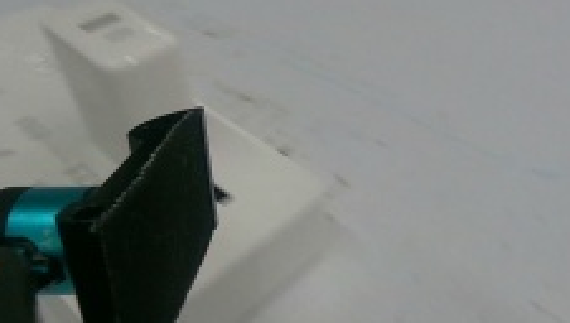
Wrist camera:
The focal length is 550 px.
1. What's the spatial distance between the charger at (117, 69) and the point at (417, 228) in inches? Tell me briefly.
approx 4.8 inches
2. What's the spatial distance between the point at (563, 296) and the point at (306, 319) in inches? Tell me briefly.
approx 3.6 inches
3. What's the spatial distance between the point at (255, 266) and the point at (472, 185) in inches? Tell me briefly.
approx 4.2 inches
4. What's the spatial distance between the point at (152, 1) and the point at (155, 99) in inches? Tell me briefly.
approx 8.5 inches
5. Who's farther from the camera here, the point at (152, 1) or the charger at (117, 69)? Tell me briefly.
The point at (152, 1), it's more distant.
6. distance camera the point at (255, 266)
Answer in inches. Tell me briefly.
I'd say 6.9 inches.
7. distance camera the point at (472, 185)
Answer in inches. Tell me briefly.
I'd say 9.0 inches.
